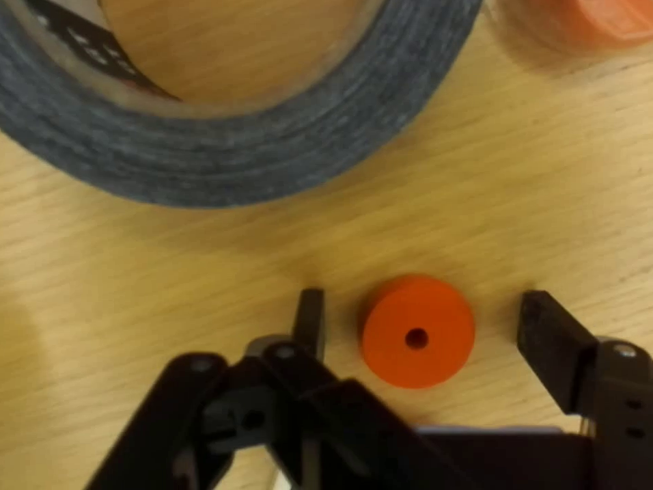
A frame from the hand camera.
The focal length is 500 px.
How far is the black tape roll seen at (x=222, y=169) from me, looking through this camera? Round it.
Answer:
approximately 11 cm
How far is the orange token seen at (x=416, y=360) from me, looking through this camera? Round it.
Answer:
approximately 16 cm
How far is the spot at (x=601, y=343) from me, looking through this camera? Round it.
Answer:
approximately 13 cm
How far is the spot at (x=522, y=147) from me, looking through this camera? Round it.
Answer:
approximately 15 cm
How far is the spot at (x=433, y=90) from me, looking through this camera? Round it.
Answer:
approximately 10 cm
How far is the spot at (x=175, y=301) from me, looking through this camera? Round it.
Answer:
approximately 16 cm
